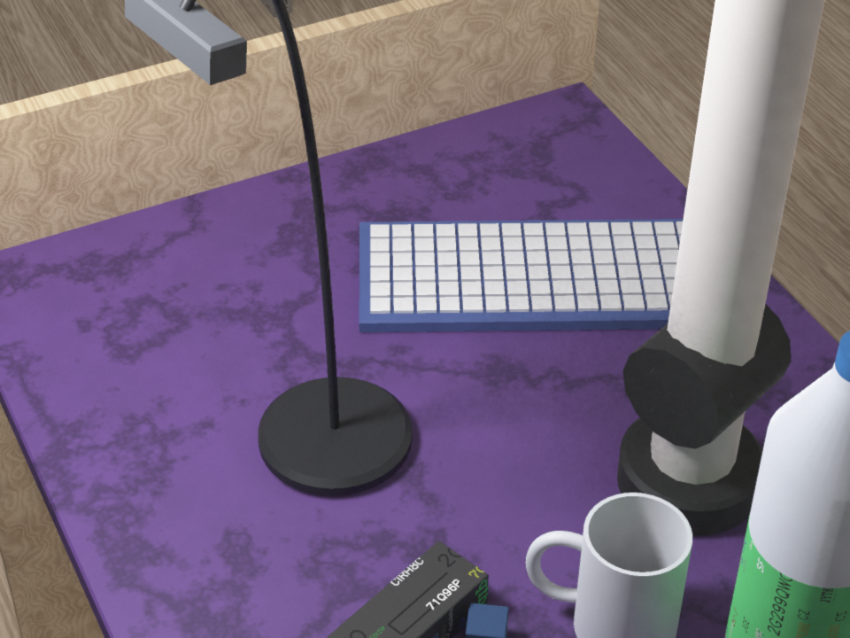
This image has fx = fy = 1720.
Prompt: Which sits closer to the camera, the mug near (628, 546) or the keyboard near (517, 275), in this frame?
Response: the mug

Prompt: Which sits closer to the camera, point (519, 239) or point (648, 618), in this frame?
Response: point (648, 618)

Prompt: Which sits closer to the camera, point (409, 624) or point (552, 385), in this frame?
Response: point (409, 624)

